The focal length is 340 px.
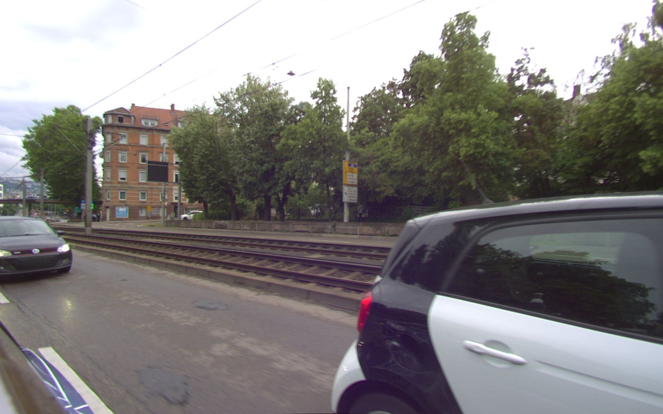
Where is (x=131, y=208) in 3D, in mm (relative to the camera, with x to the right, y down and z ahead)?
(-35655, 550, 63144)

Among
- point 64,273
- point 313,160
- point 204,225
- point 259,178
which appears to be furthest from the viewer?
point 204,225

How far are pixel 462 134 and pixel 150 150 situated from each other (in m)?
61.6

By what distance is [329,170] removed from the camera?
82.2ft

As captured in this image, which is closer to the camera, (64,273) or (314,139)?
(64,273)

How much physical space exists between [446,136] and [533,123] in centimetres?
571

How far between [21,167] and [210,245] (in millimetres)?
81277

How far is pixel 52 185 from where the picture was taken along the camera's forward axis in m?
71.8

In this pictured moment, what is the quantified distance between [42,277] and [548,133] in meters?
24.2

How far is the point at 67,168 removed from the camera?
67060 millimetres

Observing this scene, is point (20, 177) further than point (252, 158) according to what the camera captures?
Yes

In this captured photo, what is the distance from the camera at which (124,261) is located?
982 centimetres

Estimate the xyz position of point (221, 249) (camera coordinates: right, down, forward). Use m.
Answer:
(-3.54, 1.44, 11.66)

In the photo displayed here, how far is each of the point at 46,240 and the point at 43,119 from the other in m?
88.0

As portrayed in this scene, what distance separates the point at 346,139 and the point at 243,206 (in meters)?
22.8

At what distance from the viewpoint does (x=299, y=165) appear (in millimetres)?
25803

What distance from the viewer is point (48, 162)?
65.7m

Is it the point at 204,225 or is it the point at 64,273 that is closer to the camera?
the point at 64,273

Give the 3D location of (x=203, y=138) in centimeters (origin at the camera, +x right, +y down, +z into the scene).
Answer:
(-1314, -699, 3700)

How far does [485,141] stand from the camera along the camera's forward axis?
17.5 meters

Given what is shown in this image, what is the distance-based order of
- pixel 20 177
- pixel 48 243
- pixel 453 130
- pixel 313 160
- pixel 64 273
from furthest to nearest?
1. pixel 20 177
2. pixel 313 160
3. pixel 453 130
4. pixel 48 243
5. pixel 64 273

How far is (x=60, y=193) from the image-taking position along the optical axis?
70.3 meters

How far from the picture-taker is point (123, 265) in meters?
9.44
